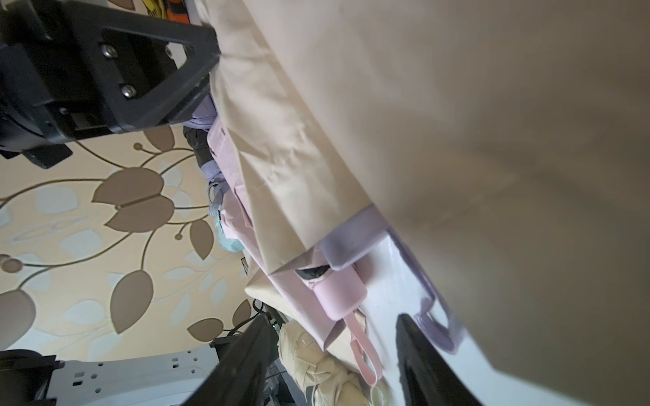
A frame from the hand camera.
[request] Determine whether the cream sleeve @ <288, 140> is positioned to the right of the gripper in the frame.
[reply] No
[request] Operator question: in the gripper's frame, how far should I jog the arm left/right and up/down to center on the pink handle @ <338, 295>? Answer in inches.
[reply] It's 0.2 inches right and 0.9 inches down.
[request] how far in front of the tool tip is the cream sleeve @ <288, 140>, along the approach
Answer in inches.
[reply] Approx. 1.2 inches.
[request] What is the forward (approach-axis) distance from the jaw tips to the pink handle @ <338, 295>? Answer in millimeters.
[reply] Still 36 millimeters.
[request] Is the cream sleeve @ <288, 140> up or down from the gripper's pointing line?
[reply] Move up.
